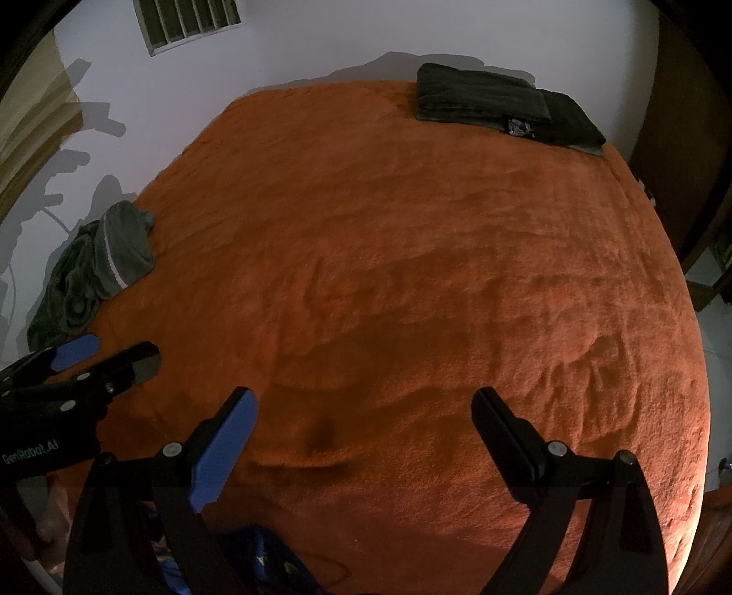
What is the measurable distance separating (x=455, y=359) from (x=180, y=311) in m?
0.390

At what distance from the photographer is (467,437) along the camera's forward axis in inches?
9.21

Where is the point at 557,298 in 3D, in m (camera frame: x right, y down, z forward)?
(0.254, -0.012, 0.308)

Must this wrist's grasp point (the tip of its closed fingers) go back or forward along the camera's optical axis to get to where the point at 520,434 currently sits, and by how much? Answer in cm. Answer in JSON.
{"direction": "back", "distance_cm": 5.4}

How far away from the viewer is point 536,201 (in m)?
0.414

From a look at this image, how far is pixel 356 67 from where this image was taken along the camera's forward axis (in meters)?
0.867

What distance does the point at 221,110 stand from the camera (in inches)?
33.81

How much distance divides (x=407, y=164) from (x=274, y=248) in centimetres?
30.1

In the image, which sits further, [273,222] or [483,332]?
[273,222]

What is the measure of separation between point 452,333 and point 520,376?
91mm

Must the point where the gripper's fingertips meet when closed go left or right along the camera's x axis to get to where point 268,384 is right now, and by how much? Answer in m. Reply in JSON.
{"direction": "left", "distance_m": 0.108}

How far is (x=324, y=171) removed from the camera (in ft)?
1.657

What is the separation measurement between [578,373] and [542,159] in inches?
20.14

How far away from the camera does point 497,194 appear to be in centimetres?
42.7

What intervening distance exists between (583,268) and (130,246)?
790 millimetres

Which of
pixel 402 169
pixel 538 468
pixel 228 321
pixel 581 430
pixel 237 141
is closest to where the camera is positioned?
pixel 538 468

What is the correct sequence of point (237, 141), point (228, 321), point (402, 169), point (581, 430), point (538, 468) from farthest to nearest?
point (237, 141) → point (402, 169) → point (228, 321) → point (581, 430) → point (538, 468)

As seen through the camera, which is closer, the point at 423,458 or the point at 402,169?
the point at 423,458

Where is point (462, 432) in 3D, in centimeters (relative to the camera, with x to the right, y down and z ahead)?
(9.2, 11.8, 23.8)

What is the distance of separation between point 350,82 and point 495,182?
0.797 m

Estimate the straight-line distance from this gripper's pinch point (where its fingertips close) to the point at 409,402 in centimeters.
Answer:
15.2

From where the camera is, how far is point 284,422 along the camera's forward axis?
0.266 metres

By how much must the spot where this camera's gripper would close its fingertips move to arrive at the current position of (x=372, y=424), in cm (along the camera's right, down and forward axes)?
(0.6, 7.6, 12.6)

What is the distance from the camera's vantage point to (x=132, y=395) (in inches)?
11.61

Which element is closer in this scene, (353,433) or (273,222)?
(353,433)

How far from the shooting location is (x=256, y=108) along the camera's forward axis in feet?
2.669

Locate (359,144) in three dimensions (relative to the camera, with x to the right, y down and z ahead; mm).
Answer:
(-13, -365, 554)
